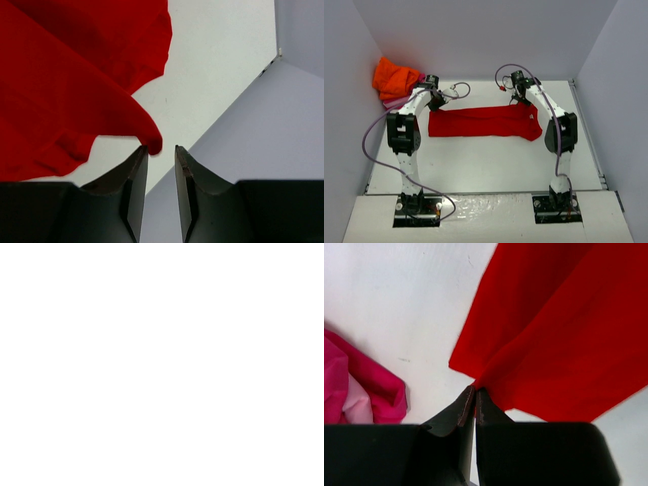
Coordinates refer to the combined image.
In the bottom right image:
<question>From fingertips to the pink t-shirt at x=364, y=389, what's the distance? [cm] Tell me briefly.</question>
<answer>The pink t-shirt at x=364, y=389 lies roughly 19.9 centimetres from the fingertips.</answer>
